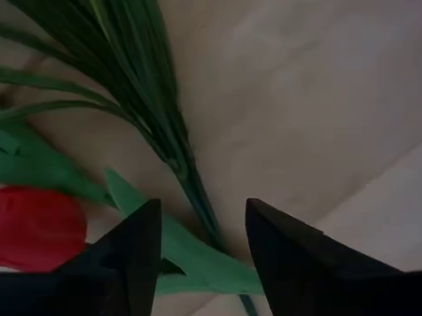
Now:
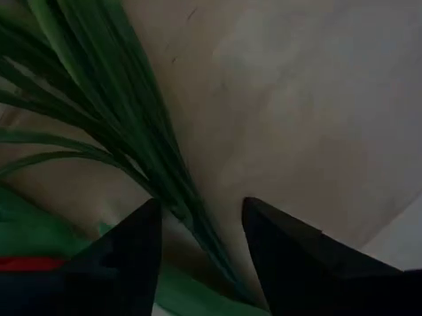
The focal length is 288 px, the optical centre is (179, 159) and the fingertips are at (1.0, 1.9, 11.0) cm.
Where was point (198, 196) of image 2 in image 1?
[193, 154]
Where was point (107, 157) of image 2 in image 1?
[120, 111]
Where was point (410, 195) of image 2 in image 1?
[376, 171]
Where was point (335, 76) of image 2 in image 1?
[330, 66]
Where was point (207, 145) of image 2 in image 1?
[210, 109]
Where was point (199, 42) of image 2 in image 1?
[222, 20]
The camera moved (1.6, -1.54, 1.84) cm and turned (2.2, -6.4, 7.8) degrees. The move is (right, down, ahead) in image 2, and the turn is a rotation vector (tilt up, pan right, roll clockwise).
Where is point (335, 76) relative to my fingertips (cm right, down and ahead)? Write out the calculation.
Match in image 1: (330, 66)
Lens distortion: small
Corrected for the turn = (330, 66) rotated by (-2.2, 6.4, -7.8) degrees = (357, 50)
Disparity in y = 50 - 76 = -26 px
Pixels from centre = 50 - 159 = -109 px
Depth = (focal length · move down - pixels from centre · move ahead) / disparity = (288 · (-1.54) - (-109) · 1.84) / (-26) = (-443.52 - (-200.56)) / (-26) = -242.96 / (-26) = 9.3 cm
Right of the camera = (x - centre x) · depth / focal length = (335 - 179) · 9.3 / 288 = 5.0 cm
Down from the camera = (y - centre y) · depth / focal length = (76 - 159) · 9.3 / 288 = -2.7 cm
From the fingertips = (right, down, depth) - fingertips = (5.0, -2.7, 9.3) - (1.0, 1.9, 11.0) = (4.0, -4.6, -1.7) cm
Would the fingertips close on that exact spot? no
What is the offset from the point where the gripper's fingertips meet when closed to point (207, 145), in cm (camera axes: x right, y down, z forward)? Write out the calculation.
Match in image 1: (210, 109)
Lens distortion: small
Corrected for the turn = (210, 109) rotated by (-2.2, 6.4, -7.8) degrees = (236, 114)
Disparity in y = 114 - 145 = -31 px
Pixels from centre = 114 - 159 = -45 px
Depth = (focal length · move down - pixels from centre · move ahead) / disparity = (288 · (-1.54) - (-45) · 1.84) / (-31) = (-443.52 - (-82.8)) / (-31) = -360.72 / (-31) = 11.6 cm
Right of the camera = (x - centre x) · depth / focal length = (207 - 179) · 11.6 / 288 = 1.1 cm
Down from the camera = (y - centre y) · depth / focal length = (145 - 159) · 11.6 / 288 = -0.6 cm
From the fingertips = (right, down, depth) - fingertips = (1.1, -0.6, 11.6) - (1.0, 1.9, 11.0) = (0.1, -2.5, 0.6) cm
Would the fingertips close on that exact spot? no
